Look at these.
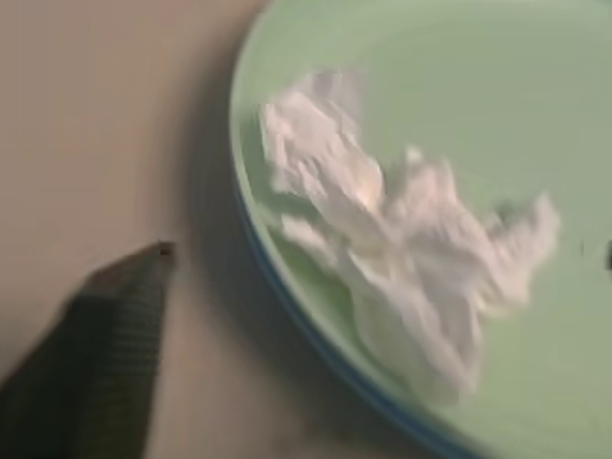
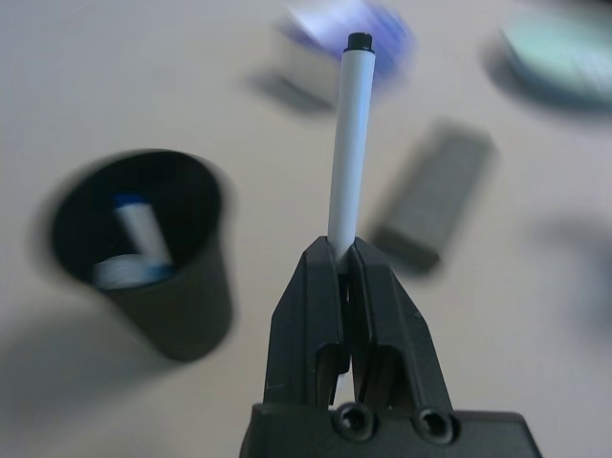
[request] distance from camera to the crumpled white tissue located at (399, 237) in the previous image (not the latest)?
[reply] 0.189 metres.
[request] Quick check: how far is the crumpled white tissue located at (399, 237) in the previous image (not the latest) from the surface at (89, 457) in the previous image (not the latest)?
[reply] 0.119 metres.
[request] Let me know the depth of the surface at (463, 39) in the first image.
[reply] 0.250 metres.
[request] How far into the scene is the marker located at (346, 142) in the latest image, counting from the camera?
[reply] 0.114 metres.
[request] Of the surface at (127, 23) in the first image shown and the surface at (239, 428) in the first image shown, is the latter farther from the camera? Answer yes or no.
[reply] No.
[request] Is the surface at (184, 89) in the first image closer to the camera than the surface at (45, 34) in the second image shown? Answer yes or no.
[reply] Yes.
